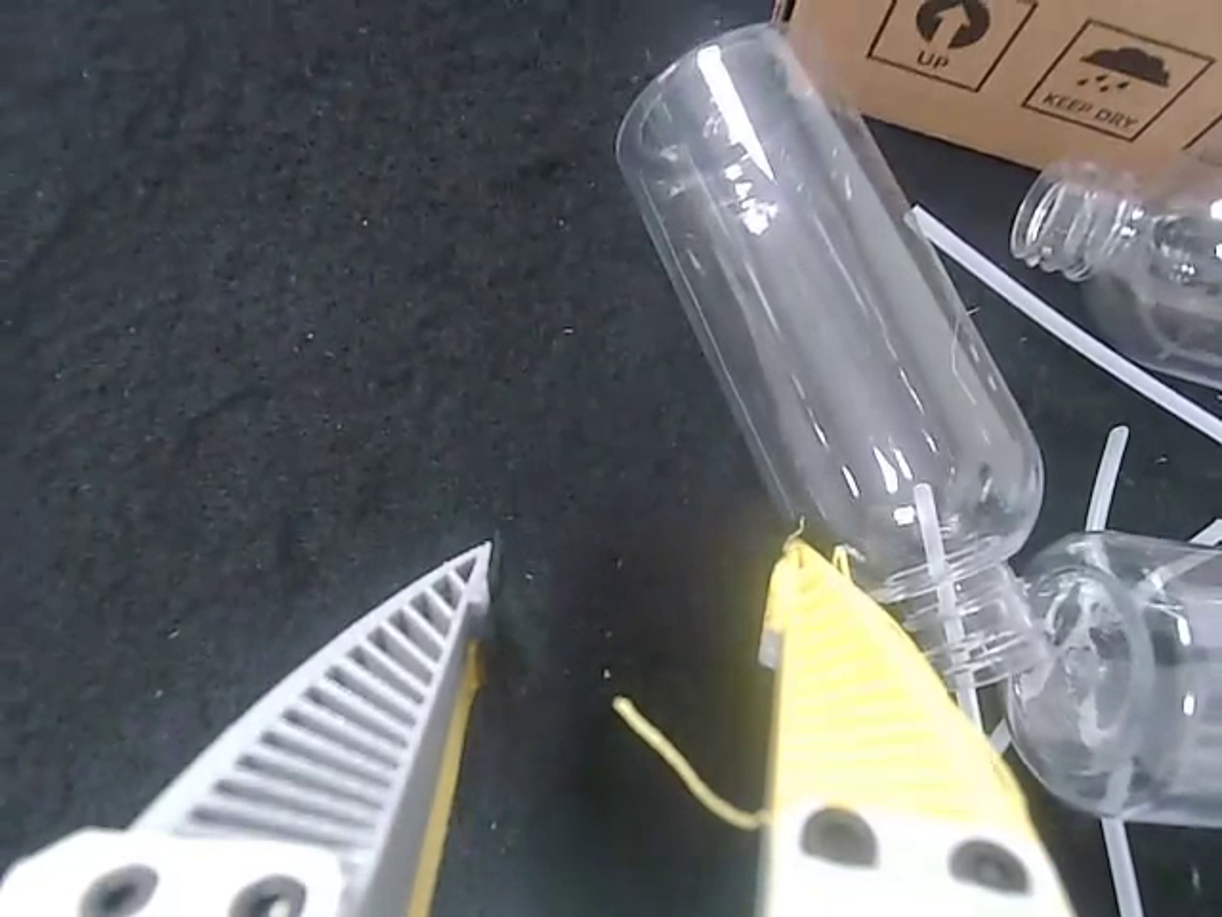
Any idea how wide the bottle near x=884, y=428 is? Reply in plain English.
Answer:
4 centimetres
What is the length of the bottle near x=884, y=428 at its widest or tallest, whichever is longer? Reply in plain English.
Answer:
About 11 centimetres, I think.
